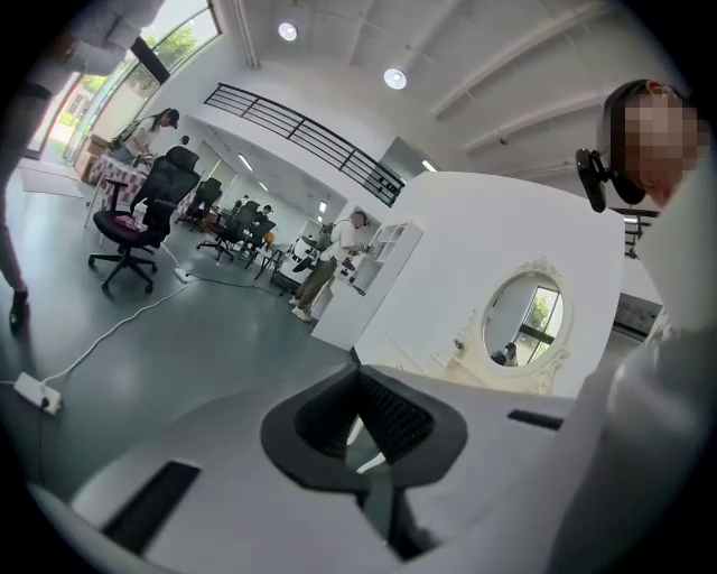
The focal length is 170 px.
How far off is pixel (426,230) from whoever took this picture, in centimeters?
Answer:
approximately 212.6 cm
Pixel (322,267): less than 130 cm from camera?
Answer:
no
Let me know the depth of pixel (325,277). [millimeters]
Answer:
approximately 2279 mm
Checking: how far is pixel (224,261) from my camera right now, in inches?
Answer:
approximately 97.0 in
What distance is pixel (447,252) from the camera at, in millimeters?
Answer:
approximately 1545 mm
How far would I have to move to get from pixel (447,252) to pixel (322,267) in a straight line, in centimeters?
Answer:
approximately 154.8 cm
